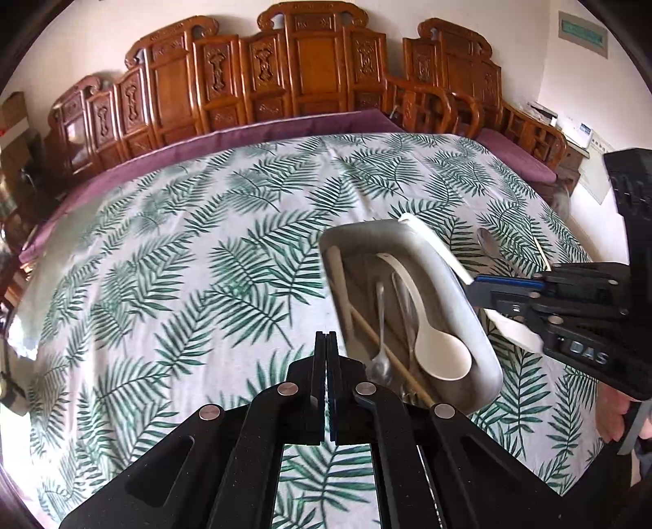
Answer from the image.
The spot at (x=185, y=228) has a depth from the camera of 34.4 centimetres.
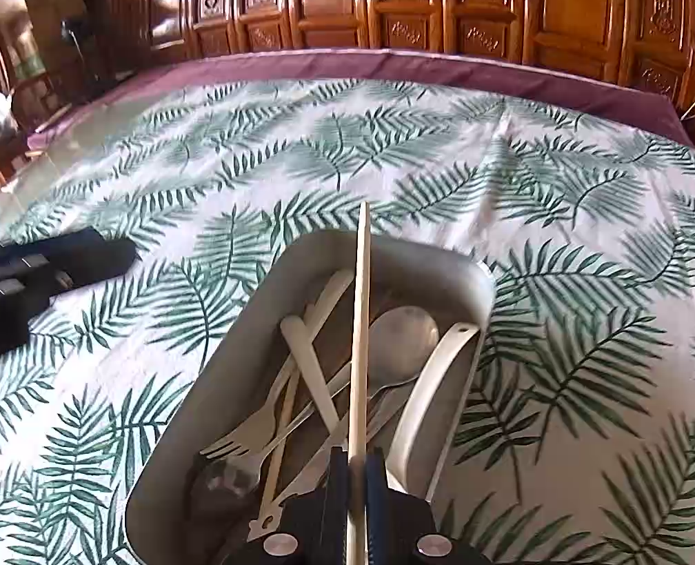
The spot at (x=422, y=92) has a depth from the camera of 53.4 centimetres.
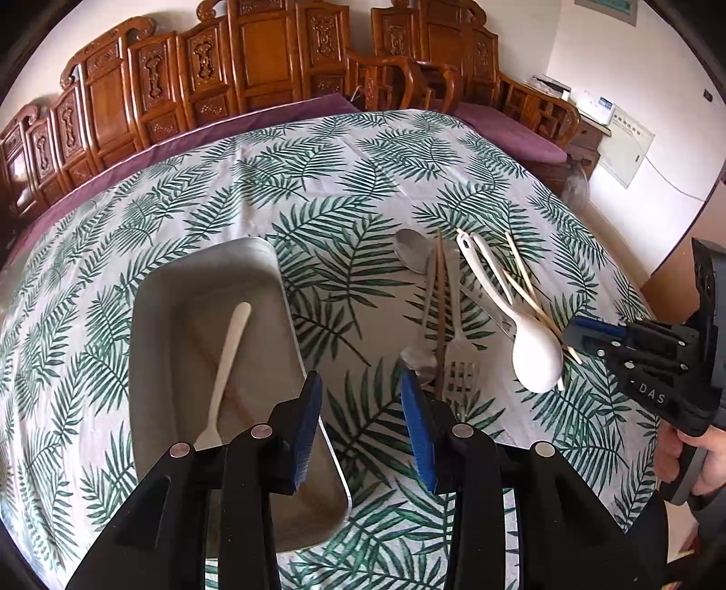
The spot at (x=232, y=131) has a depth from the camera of 70.4 centimetres.
